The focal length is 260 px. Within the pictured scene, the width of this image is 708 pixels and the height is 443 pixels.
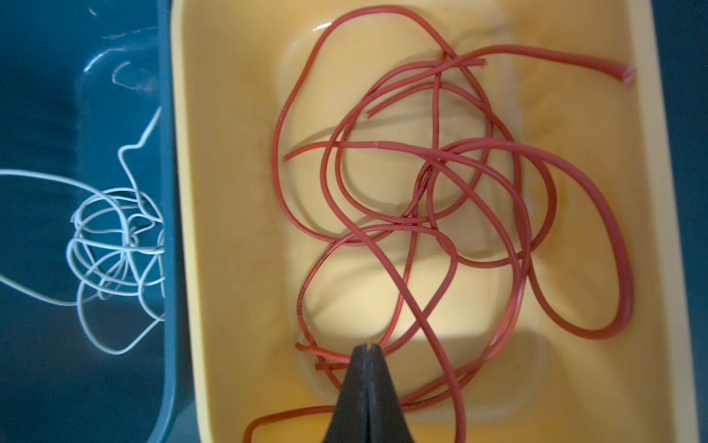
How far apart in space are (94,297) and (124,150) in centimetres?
10.6

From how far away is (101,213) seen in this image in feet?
0.66

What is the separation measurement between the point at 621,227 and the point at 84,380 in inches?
11.75

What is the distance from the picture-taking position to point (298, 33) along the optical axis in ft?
0.50

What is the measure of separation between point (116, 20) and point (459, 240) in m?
0.26

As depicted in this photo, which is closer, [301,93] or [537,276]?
[537,276]

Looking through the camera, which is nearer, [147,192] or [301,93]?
[301,93]

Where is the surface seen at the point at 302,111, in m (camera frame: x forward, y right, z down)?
(0.161, -0.032, -0.065)

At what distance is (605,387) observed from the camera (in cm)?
9.3

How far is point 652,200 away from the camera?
69mm

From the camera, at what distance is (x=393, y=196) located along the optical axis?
0.15 meters

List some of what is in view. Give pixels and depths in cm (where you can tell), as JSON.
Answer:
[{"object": "yellow tub", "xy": [183, 151], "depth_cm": 10.9}, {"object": "red cables", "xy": [437, 157]}]

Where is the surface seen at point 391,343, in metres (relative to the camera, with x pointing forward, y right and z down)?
(0.151, 0.022, 0.066)

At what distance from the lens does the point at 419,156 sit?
5.51 inches

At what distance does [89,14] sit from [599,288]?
0.32 meters

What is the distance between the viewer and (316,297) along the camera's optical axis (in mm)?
162

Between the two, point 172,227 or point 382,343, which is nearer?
point 172,227

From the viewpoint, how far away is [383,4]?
0.469ft
